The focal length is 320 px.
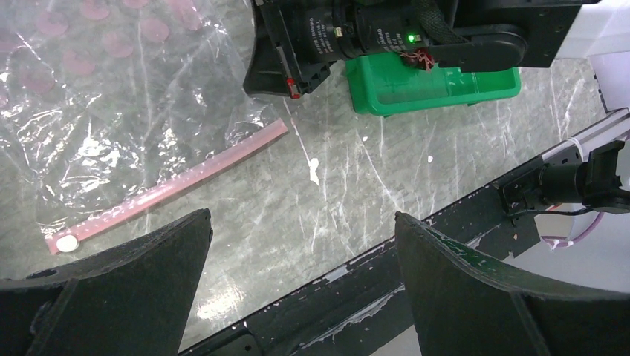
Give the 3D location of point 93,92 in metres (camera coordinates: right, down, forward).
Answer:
(-0.221, -0.088, 0.318)

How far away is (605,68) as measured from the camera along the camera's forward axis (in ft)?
2.064

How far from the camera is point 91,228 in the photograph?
31.0 cm

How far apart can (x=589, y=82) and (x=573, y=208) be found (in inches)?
9.81

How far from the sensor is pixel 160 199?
1.092 feet

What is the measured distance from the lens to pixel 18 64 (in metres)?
0.298

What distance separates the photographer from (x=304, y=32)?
0.863 feet

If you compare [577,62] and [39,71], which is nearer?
[39,71]

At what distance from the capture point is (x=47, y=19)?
308mm

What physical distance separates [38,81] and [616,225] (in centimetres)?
89.1

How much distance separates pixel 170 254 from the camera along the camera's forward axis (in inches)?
4.29

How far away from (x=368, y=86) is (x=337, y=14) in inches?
4.82

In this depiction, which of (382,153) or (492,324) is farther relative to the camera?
(382,153)

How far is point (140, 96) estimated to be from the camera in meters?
0.332

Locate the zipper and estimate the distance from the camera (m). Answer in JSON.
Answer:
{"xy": [171, 186], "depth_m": 0.337}

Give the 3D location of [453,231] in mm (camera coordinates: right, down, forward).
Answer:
(201, 74, 461)

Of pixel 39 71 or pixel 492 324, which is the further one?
pixel 39 71

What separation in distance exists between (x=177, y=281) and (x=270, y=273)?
26.3cm
